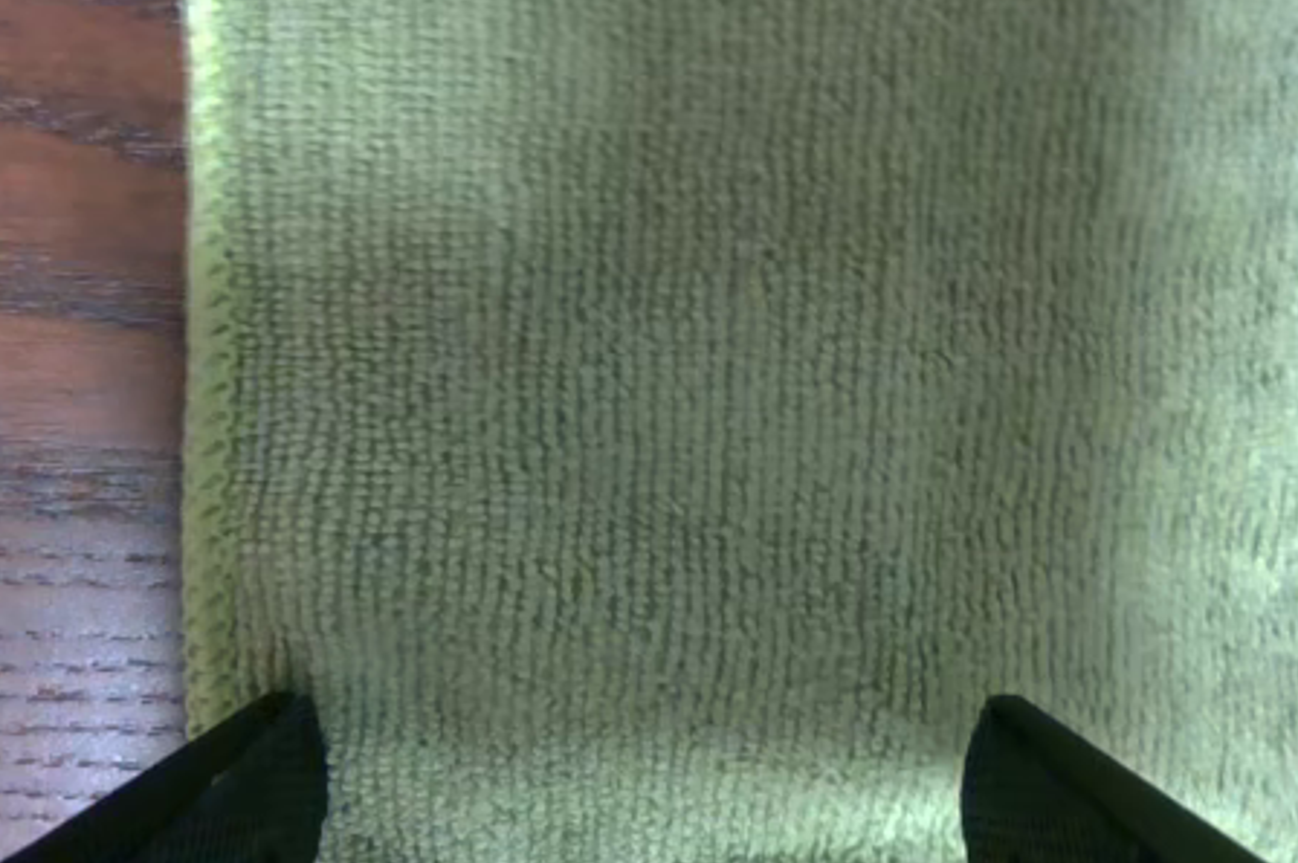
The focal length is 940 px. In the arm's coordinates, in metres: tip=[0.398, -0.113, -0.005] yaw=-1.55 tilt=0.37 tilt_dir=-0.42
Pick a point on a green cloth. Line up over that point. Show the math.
Green cloth: pixel (864, 270)
Spot straight below the gripper: (621, 723)
Error right in the image ≈ 0.025 m
Error up in the image ≈ 0.047 m
Image right, in the arm's axes = (cos(yaw), sin(yaw)) = (cos(-1.55), sin(-1.55)) = (0.021, -1.000)
Image up, in the arm's axes = (-sin(yaw), cos(yaw)) = (1.000, 0.021)
Move = error right × image right + error up × image up = 0.025 × (0.021, -1.000) + 0.047 × (1.000, 0.021) = (0.048, -0.024) m
Target = tip + move = (0.398, -0.113) + (0.048, -0.024) = (0.446, -0.137) m
Length of the move = √(0.048² + (-0.024)²) = 0.054 m
Lined up before moving (within 0.02 m)? 0.054 ≥ 0.02, so no
